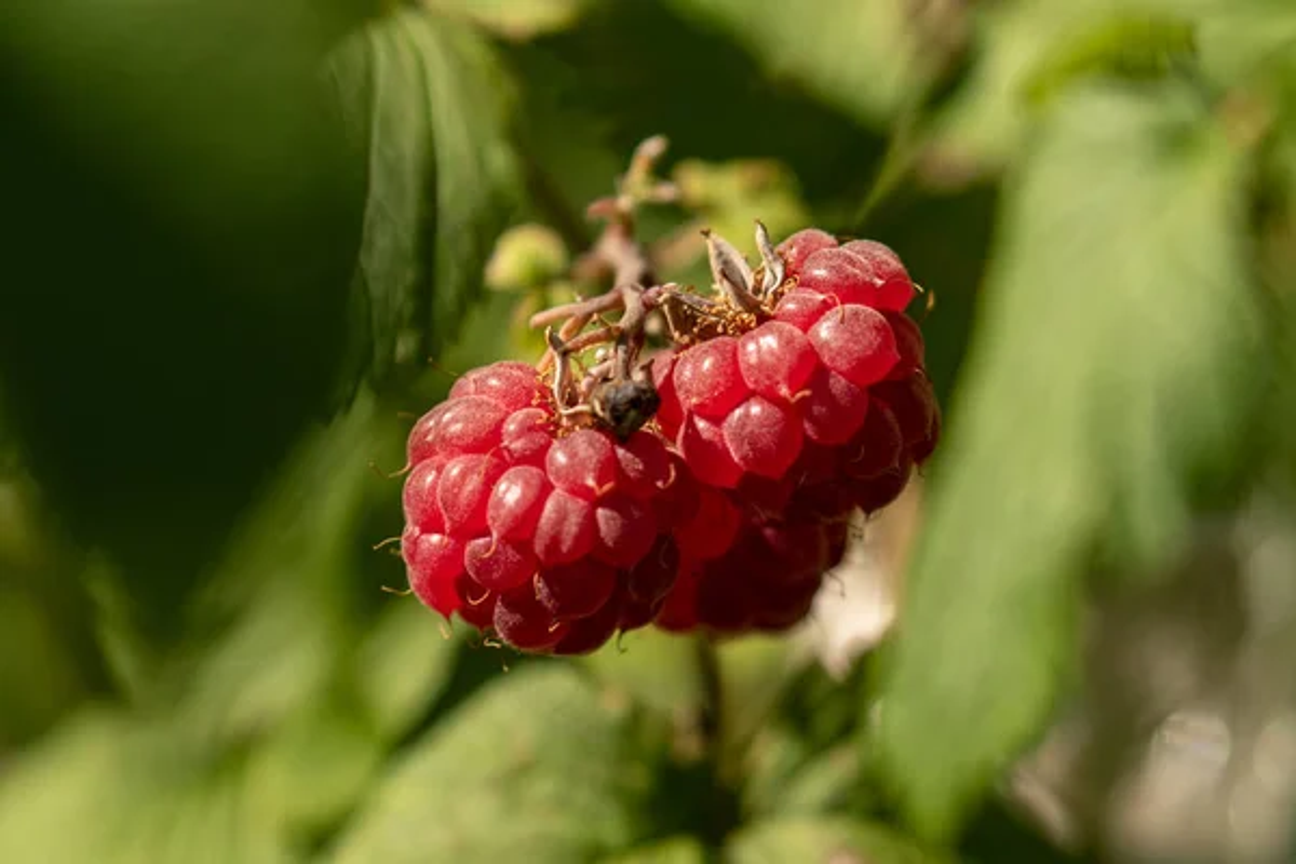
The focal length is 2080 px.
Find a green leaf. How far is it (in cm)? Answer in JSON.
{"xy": [1074, 424], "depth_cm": 14.9}
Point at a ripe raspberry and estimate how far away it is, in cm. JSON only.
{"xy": [793, 433], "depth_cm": 10.9}
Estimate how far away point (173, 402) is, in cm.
7.4
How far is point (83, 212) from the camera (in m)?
0.074
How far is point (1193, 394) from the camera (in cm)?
15.0
